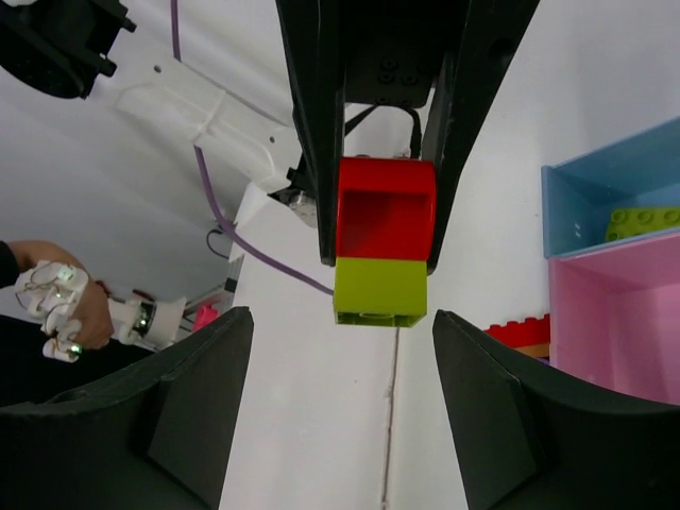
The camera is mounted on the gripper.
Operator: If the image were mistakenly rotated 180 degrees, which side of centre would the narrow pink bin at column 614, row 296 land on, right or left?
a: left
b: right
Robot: a
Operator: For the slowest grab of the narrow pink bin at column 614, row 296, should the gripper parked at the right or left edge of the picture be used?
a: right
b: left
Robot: b
